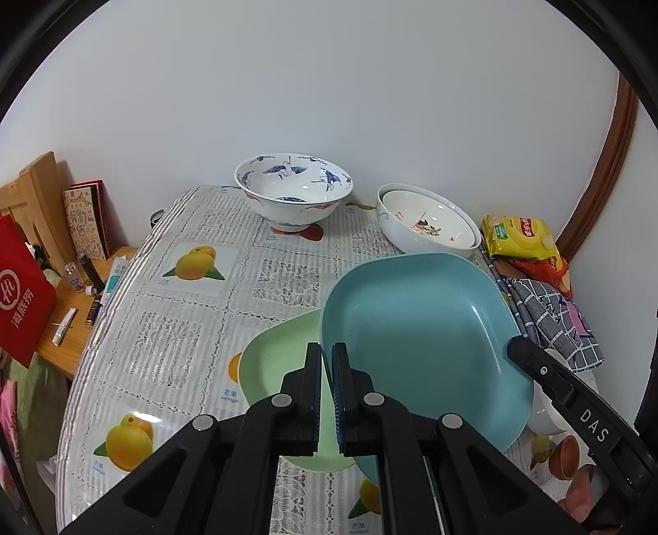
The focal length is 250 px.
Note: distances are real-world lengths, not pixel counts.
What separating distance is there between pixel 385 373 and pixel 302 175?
386mm

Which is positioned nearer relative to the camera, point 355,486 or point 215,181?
point 355,486

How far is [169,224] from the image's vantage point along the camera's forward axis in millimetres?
353

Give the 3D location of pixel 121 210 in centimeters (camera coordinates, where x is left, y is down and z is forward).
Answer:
(51.7, -19.3, 46.5)

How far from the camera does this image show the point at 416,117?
1.172 ft

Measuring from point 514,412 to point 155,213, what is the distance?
0.604m

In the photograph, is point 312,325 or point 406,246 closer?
point 312,325

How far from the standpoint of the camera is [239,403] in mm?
208

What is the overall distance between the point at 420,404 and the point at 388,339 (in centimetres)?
4.6

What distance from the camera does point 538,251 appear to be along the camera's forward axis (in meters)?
0.380

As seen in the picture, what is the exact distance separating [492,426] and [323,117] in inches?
18.62

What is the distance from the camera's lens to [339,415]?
2.93 inches

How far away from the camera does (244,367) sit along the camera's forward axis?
0.653ft

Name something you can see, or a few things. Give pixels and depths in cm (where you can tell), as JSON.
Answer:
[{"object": "pale green plate", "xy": [272, 371], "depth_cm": 22.3}, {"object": "teal squarish plate", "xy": [420, 342], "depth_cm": 15.4}, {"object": "wooden side table", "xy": [78, 313]}, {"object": "red bag", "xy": [23, 288]}, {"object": "blue-and-white crane bowl", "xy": [294, 185], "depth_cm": 42.8}]

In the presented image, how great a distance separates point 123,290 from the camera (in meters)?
0.254

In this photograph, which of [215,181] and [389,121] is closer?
[389,121]

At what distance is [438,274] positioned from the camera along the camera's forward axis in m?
0.170

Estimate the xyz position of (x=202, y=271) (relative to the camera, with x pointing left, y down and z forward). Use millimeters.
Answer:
(159, -18, 301)
